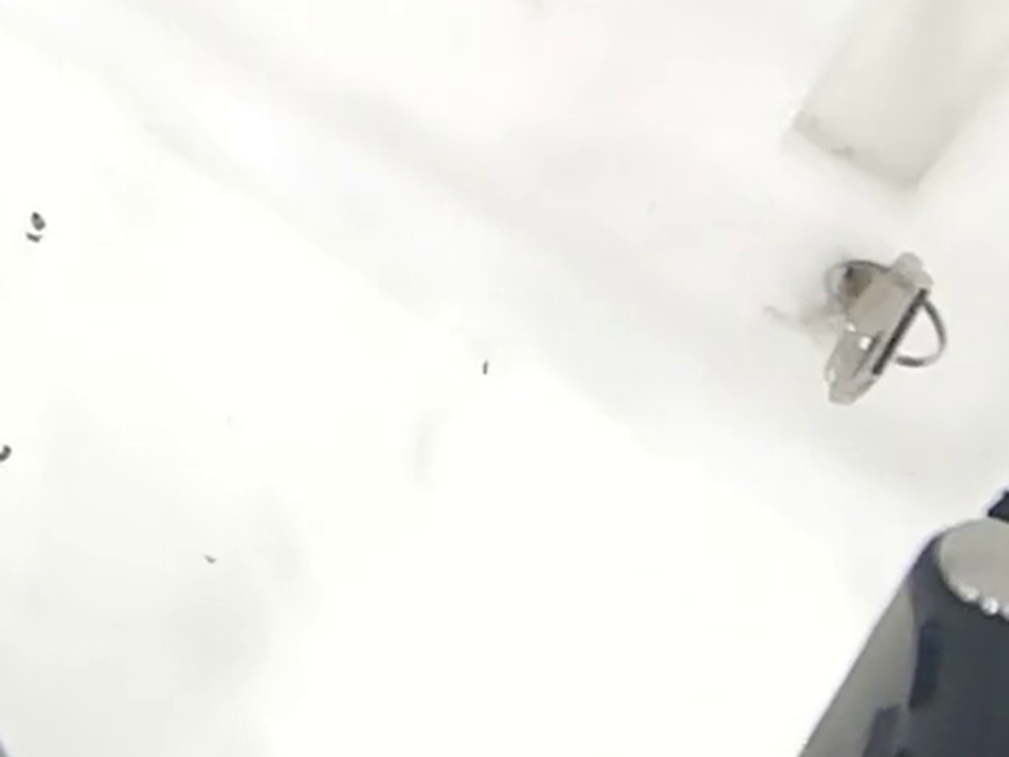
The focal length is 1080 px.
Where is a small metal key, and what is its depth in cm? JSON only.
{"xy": [886, 314], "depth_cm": 17.3}
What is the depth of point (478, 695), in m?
0.284
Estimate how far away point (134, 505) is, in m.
0.317
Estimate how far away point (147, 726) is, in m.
0.347
